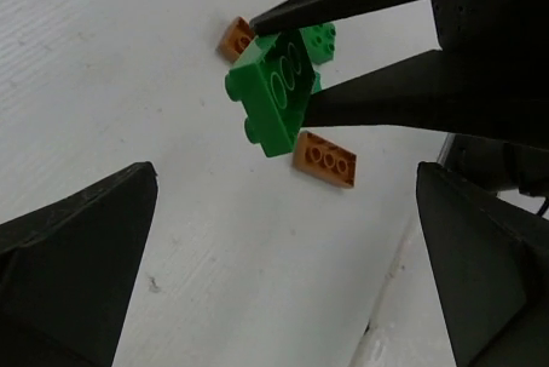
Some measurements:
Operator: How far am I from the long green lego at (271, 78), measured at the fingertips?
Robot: 30 mm
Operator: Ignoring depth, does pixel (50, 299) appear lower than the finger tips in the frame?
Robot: yes
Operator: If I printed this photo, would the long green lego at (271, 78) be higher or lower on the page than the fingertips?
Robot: higher
